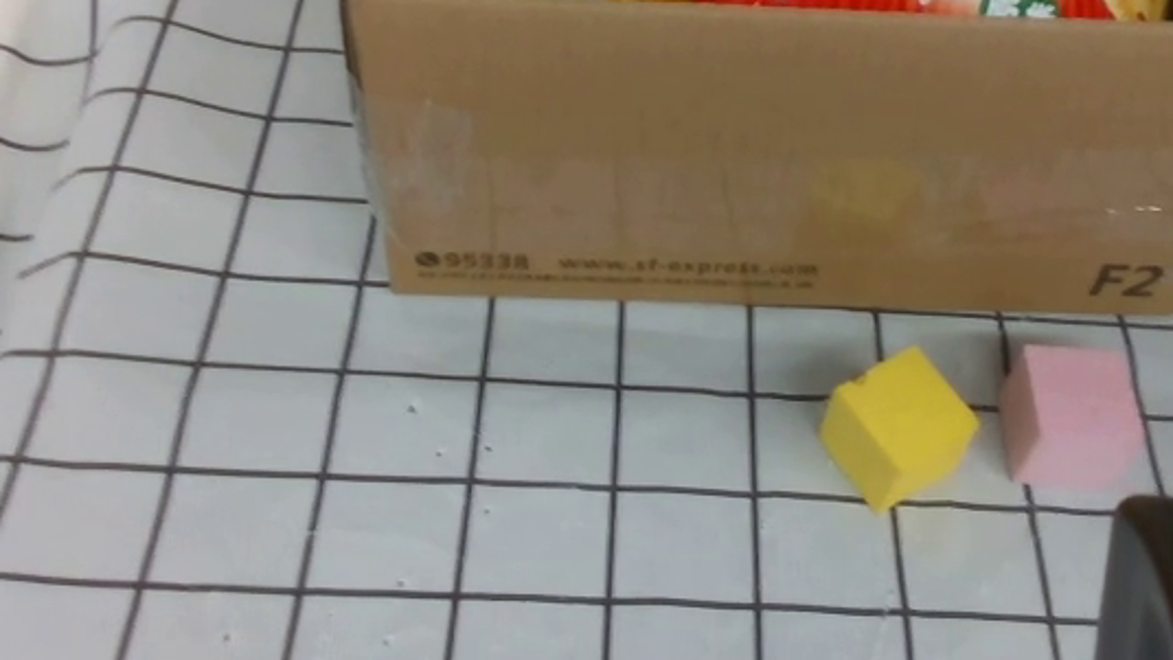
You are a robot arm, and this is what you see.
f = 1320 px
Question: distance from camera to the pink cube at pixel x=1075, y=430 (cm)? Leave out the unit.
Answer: 44.2

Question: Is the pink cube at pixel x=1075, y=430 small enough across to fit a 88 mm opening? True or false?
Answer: True.

